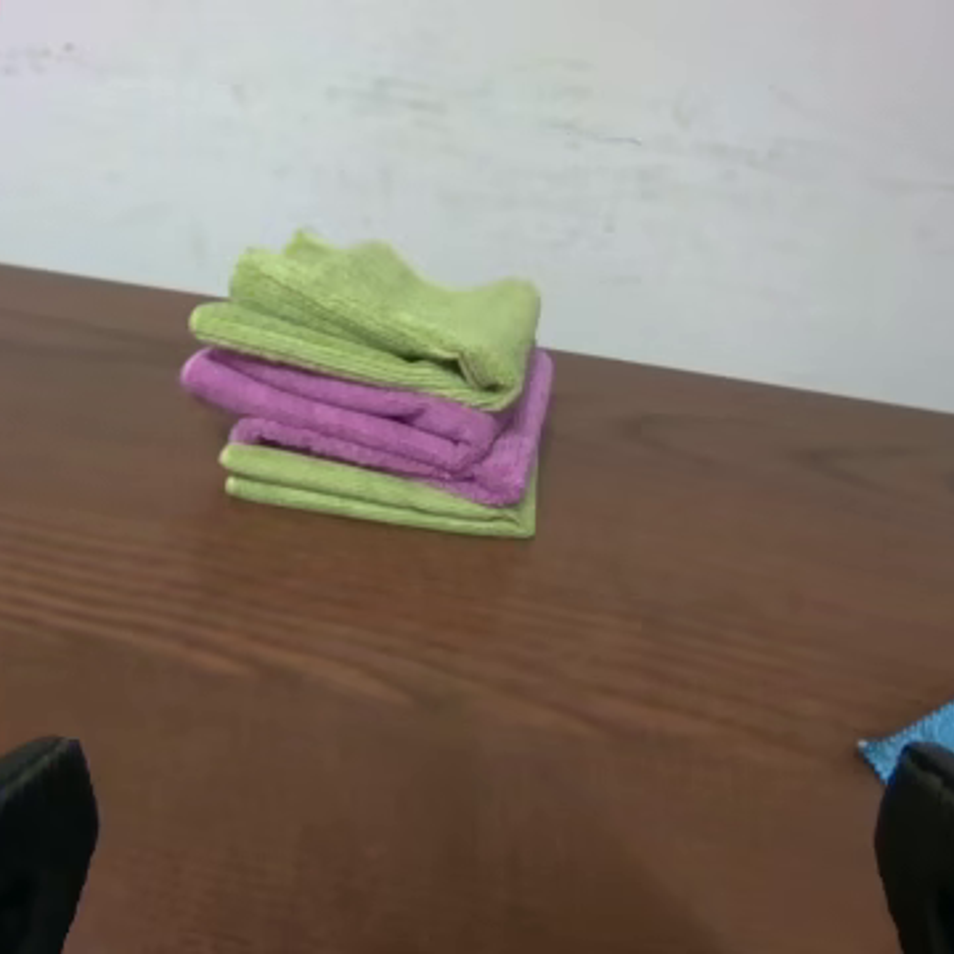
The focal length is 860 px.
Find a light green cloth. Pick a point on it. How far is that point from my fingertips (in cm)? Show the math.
Where the fingertips would meet: pixel (470, 783), depth ~ 9.5 cm
Light green cloth: pixel (332, 314), depth ~ 38.9 cm
Forward = object depth - fingertip depth = 38.9 - 9.5 = 29.4 cm
Right of the fingertips ~ -6.5 cm
Down from the fingertips ~ -10.8 cm
Total distance = sqrt(forward**2 + right**2 + down**2) = sqrt(29.4**2 + (-6.5)**2 + (-10.8)**2) = 32.0 cm
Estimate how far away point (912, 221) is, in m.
0.587
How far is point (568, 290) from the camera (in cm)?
64.7
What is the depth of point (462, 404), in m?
0.391
